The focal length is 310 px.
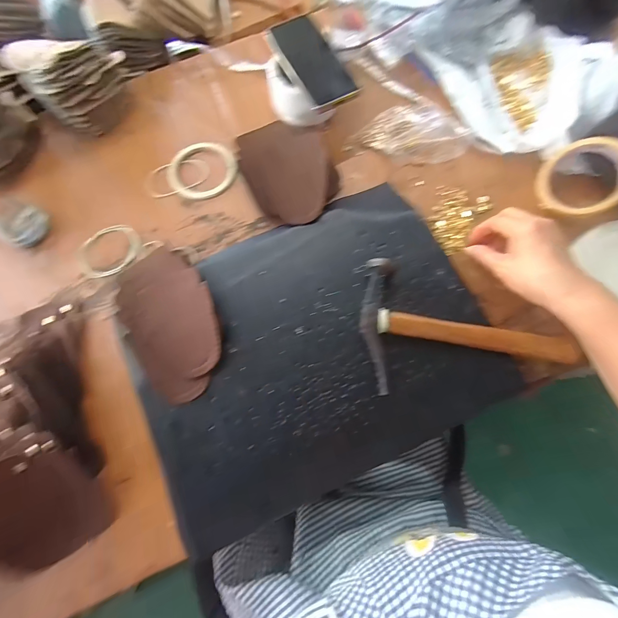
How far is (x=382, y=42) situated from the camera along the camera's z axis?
1.633ft

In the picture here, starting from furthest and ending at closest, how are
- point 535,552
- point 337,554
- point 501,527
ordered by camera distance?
1. point 501,527
2. point 337,554
3. point 535,552

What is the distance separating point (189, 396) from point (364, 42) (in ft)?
1.94

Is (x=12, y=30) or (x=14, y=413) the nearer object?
(x=14, y=413)

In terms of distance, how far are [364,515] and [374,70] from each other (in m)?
0.65

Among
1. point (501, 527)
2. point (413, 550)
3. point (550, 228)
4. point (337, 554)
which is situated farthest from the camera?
point (501, 527)

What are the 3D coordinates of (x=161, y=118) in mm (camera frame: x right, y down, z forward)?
(-240, -310, 510)

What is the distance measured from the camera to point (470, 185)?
0.44 meters

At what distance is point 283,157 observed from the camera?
428 mm

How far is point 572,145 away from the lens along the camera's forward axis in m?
0.40

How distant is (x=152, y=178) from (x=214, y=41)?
31.5 cm

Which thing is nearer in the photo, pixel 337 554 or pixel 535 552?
pixel 535 552

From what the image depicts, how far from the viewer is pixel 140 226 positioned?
1.452 feet

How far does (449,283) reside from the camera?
1.270ft

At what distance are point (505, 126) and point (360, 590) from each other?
58.6 centimetres

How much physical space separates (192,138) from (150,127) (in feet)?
0.24

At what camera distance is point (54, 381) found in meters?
0.36

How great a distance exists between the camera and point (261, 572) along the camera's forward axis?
0.38 m

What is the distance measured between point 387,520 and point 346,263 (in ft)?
1.05

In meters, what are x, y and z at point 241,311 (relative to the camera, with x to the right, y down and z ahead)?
(-0.084, 0.003, 0.386)

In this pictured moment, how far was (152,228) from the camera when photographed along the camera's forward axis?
442 millimetres

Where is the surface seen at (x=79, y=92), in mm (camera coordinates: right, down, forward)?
(-320, -301, 437)
